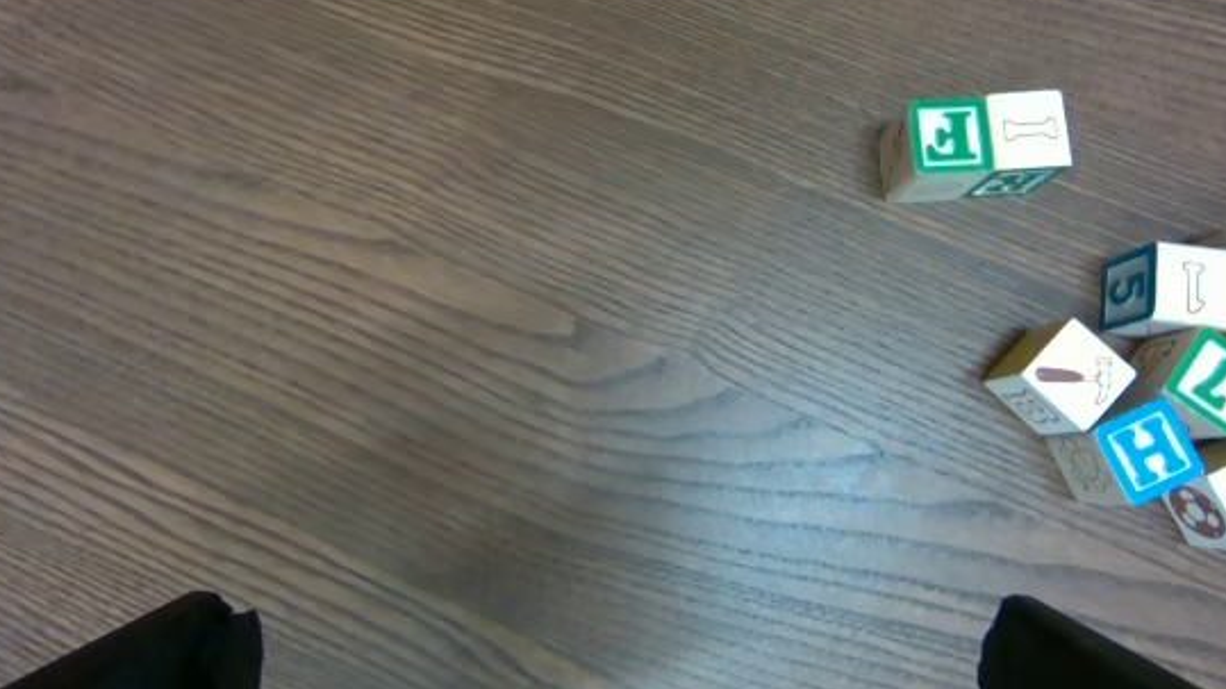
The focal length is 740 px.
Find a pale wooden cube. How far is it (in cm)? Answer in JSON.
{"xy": [1061, 376], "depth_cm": 26.5}
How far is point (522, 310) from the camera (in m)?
0.30
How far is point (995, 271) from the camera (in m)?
0.30
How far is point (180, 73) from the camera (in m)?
0.32
